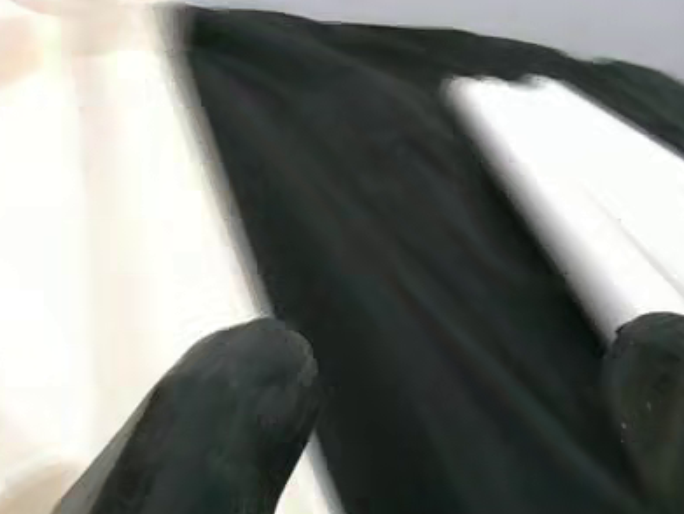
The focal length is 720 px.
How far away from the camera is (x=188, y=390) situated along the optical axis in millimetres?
75

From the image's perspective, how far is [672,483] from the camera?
0.08 metres

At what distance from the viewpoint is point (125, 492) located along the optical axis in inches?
2.42

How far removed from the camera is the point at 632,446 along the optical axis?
3.63 inches

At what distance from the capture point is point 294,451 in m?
0.09
